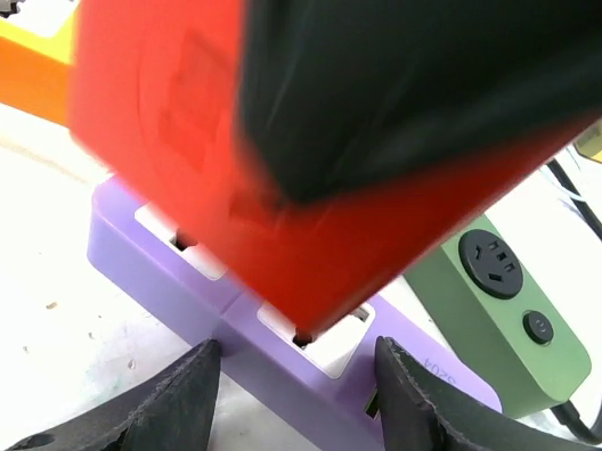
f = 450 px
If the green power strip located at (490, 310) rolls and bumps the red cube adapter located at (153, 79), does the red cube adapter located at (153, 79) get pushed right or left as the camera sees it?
left
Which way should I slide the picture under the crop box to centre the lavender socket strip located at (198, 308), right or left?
right
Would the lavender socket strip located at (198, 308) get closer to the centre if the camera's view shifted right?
no
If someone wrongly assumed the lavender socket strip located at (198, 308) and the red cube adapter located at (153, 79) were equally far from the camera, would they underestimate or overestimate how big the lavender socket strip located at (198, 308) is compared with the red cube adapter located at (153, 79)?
underestimate
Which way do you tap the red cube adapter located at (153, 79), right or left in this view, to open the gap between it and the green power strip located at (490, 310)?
left
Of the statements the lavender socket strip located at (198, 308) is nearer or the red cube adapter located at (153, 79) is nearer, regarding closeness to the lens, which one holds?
the red cube adapter is nearer
